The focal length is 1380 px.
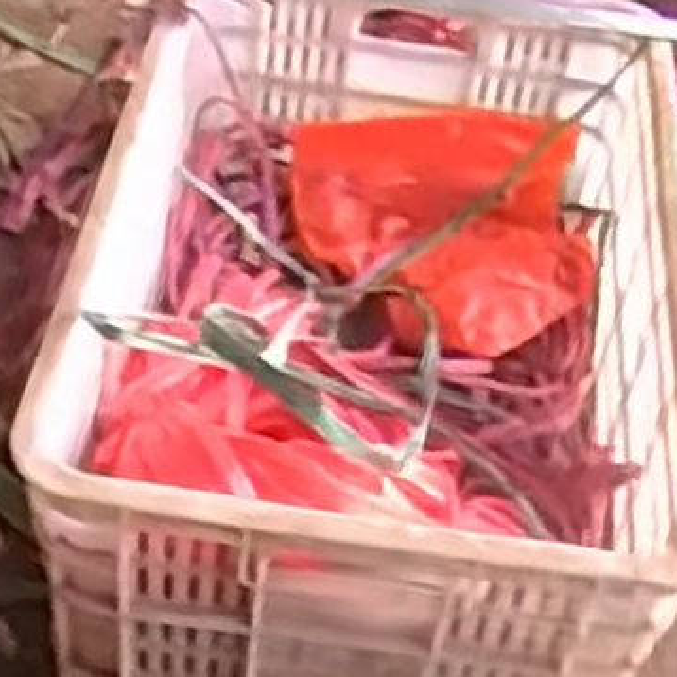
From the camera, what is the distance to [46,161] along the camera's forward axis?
1277mm

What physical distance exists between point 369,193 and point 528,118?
0.455ft

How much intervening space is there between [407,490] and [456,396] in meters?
0.194

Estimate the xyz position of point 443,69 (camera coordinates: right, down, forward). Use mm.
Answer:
(81, -209, 1066)

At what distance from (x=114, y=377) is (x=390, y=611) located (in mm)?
228

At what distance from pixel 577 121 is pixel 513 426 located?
258mm

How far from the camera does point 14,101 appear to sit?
1.369m

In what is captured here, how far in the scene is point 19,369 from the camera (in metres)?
1.107

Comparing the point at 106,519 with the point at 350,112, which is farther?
the point at 350,112

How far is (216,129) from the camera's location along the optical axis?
108.4cm

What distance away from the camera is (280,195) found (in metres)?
1.089

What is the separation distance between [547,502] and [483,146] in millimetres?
324

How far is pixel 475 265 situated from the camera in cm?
100.5

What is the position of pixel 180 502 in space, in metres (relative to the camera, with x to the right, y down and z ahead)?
(-0.075, 0.078, 0.664)

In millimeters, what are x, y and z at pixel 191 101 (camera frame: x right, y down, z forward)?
(-113, -183, 1067)

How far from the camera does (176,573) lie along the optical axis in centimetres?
71.4

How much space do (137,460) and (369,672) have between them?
0.581 feet

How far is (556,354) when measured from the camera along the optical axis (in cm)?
99.0

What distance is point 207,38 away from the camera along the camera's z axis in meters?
1.001
